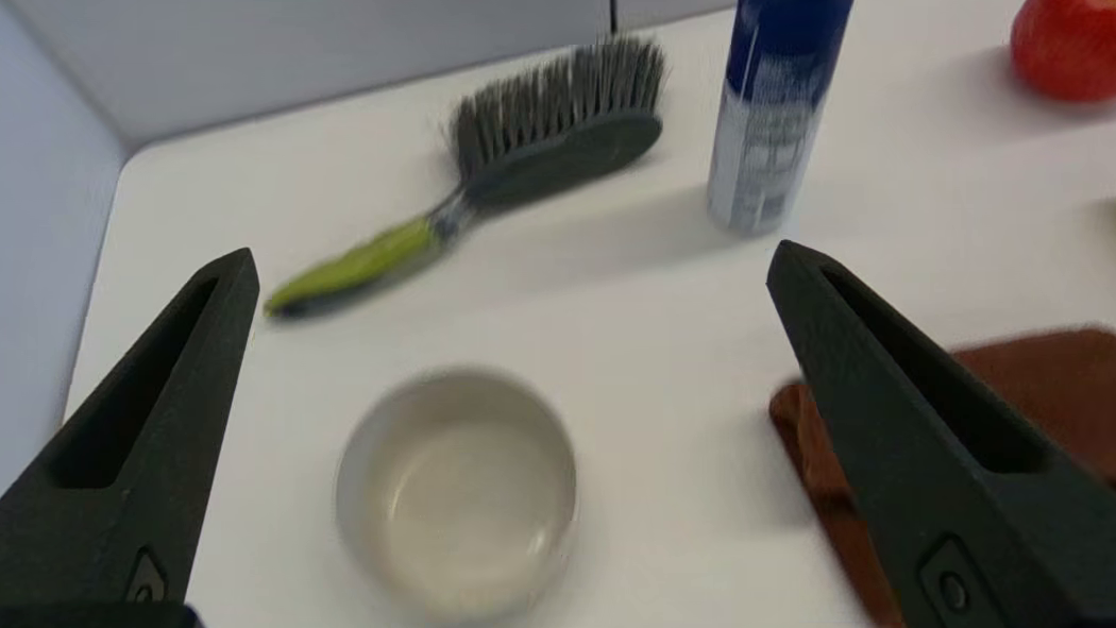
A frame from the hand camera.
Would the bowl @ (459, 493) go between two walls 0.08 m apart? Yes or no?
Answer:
No.
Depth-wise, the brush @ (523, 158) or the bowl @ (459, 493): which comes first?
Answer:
The bowl, by the look of it.
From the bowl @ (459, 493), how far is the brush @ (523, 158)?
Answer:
Estimated: 8.0 in.
